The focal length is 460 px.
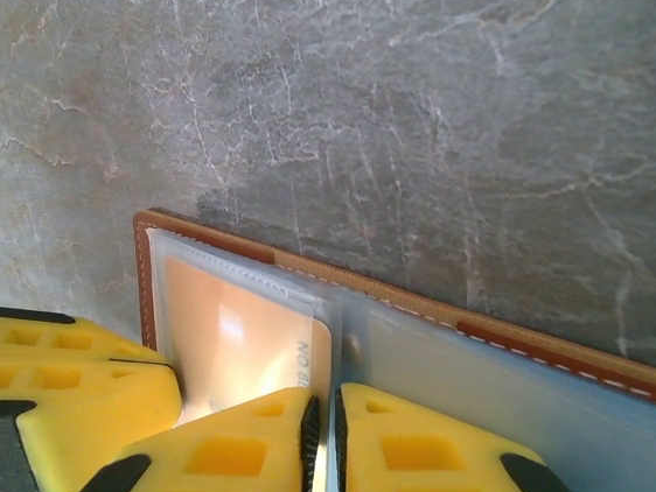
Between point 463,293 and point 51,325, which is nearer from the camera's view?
point 463,293

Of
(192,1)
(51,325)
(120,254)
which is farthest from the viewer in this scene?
(120,254)

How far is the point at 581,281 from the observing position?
0.063 meters

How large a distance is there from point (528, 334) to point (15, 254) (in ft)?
0.830

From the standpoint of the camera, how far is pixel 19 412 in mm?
89

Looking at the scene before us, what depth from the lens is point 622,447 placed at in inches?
2.50

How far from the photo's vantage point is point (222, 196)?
0.357ft

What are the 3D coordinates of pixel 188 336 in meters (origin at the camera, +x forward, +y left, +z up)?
(0.124, 0.038, -0.024)

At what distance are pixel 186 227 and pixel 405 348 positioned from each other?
0.221 feet

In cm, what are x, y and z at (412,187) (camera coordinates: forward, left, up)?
(7.6, -1.4, 1.0)

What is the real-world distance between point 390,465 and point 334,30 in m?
0.071

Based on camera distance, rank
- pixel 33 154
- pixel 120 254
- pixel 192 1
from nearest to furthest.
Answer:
pixel 192 1 → pixel 120 254 → pixel 33 154

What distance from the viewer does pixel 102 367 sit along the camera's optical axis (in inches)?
4.44

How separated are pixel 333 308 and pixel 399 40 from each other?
1.97 inches

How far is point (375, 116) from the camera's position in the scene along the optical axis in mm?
76

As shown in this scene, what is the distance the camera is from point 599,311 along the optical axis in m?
0.063

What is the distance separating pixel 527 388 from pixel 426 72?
2.00 inches

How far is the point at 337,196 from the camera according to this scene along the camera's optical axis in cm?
8.6

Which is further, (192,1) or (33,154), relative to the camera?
(33,154)

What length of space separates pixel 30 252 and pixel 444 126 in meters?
0.219

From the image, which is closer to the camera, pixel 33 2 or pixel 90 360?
pixel 90 360

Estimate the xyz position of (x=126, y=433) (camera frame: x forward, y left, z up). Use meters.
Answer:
(0.109, 0.048, -0.045)

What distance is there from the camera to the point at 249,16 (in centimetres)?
8.7
